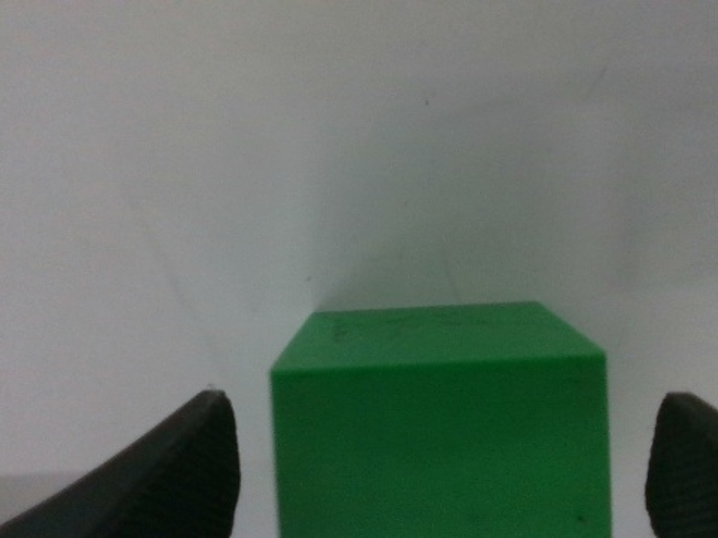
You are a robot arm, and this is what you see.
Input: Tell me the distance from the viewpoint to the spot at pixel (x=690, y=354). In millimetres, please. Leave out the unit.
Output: 146
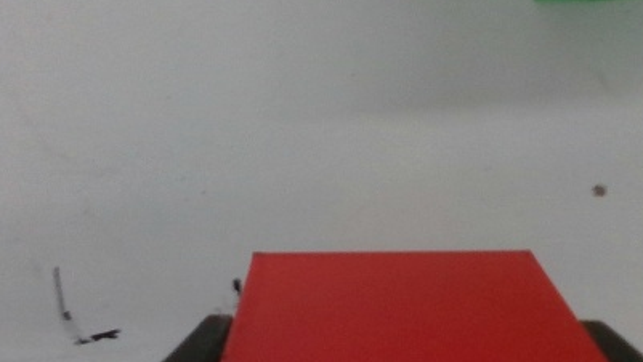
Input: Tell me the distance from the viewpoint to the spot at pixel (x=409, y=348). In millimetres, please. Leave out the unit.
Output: 97
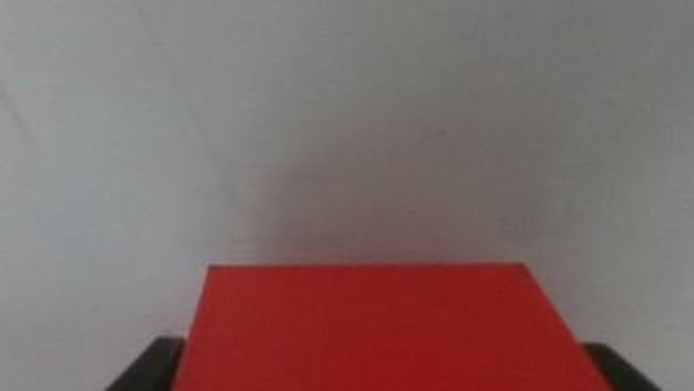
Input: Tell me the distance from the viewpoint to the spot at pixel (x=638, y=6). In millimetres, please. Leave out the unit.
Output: 131
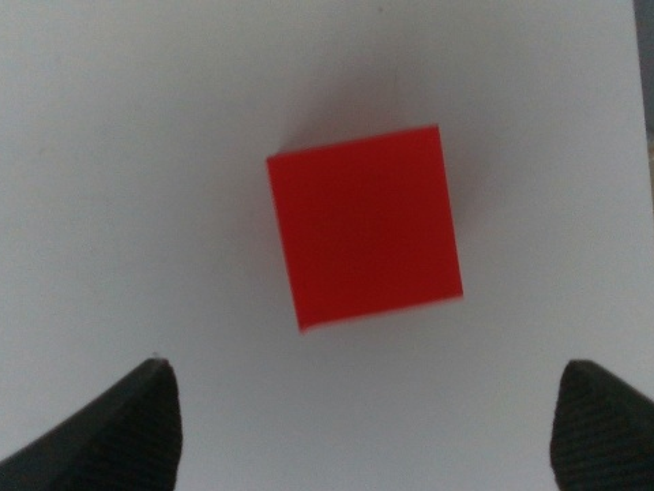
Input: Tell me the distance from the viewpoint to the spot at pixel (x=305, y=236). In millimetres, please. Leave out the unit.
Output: 168
